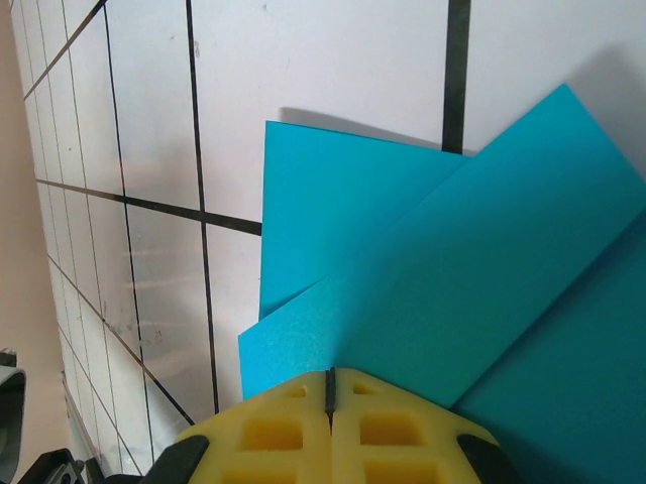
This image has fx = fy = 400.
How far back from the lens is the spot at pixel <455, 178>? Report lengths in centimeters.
6.3

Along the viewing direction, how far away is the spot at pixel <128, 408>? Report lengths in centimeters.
28.6

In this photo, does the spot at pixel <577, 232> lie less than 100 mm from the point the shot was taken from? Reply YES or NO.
YES

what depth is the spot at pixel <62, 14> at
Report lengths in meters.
0.273

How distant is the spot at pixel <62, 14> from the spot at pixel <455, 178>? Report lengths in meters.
0.327

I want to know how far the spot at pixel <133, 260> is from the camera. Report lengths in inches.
8.7

